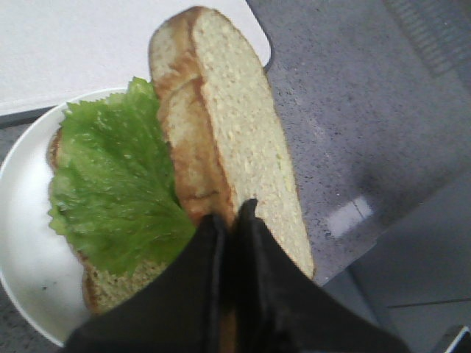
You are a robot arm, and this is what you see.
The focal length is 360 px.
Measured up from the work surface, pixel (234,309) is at 5.7 inches.
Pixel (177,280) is 6.7 inches above the work surface.
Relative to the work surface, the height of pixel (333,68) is 0.0 inches.
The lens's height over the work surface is 9.8 inches.
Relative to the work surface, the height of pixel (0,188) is 0.7 inches.
